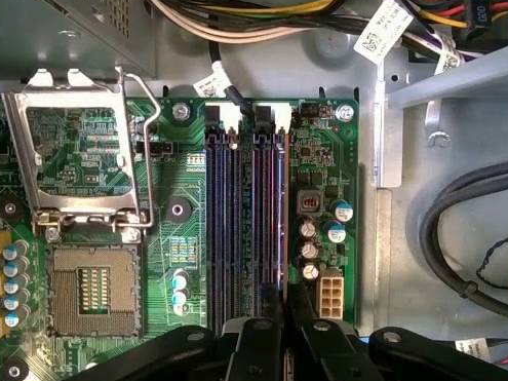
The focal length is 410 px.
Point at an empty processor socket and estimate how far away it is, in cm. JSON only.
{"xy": [90, 289], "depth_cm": 18.2}
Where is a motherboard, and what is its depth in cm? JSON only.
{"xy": [172, 218], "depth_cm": 18.1}
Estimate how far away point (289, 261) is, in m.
0.176
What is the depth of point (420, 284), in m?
0.201
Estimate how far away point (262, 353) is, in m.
0.098
